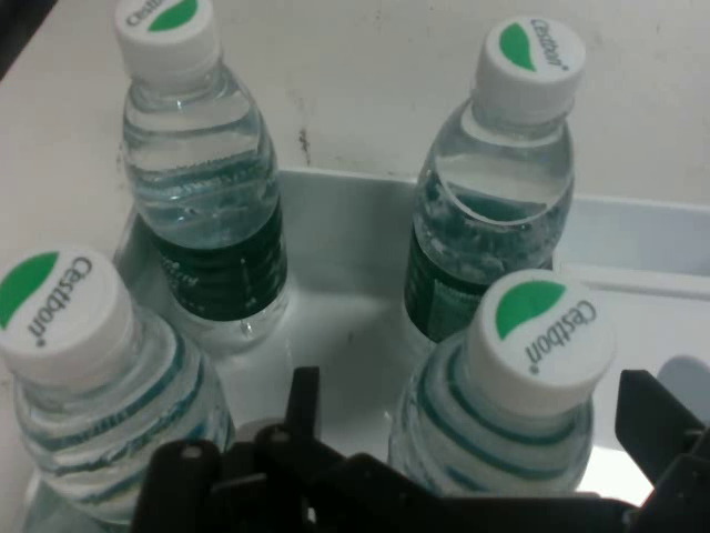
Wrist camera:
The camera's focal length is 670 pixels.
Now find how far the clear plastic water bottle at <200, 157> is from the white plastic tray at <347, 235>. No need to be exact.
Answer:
128 mm
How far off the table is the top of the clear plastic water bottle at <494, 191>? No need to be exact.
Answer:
192 mm
